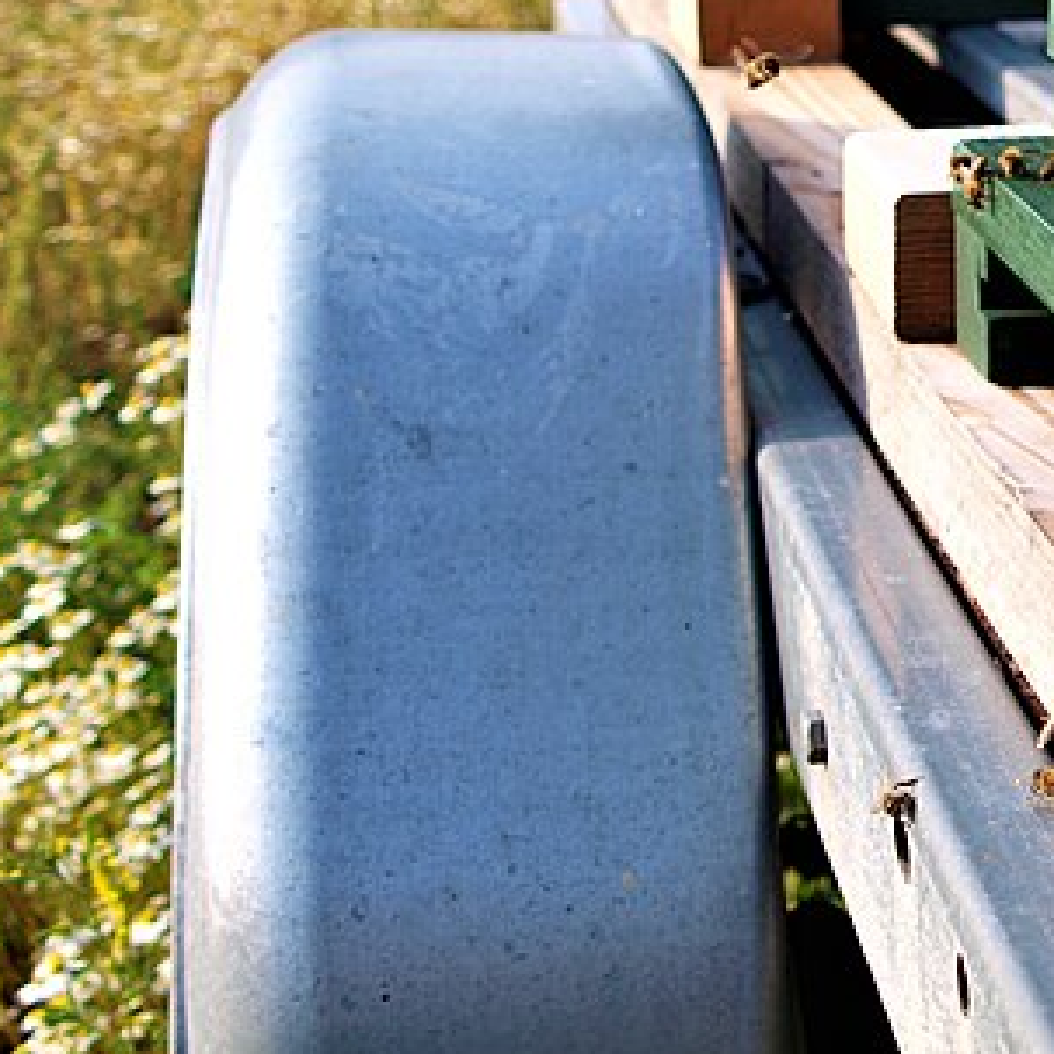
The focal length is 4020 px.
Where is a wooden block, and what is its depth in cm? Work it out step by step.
Position in the image: (906, 224)
Edge pixels: (902, 339), (906, 126)
Apparent span = √((906 − 902)² + (339 − 126)²) = 213 px
Real span ≈ 7.4 cm
Distance from the camera = focal length × real span ÷ apparent span = 4020 × 7.4 ÷ 213 = 139.7 cm
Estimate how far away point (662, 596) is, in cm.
139.0
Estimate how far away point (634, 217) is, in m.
1.466
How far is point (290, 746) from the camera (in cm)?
130.5
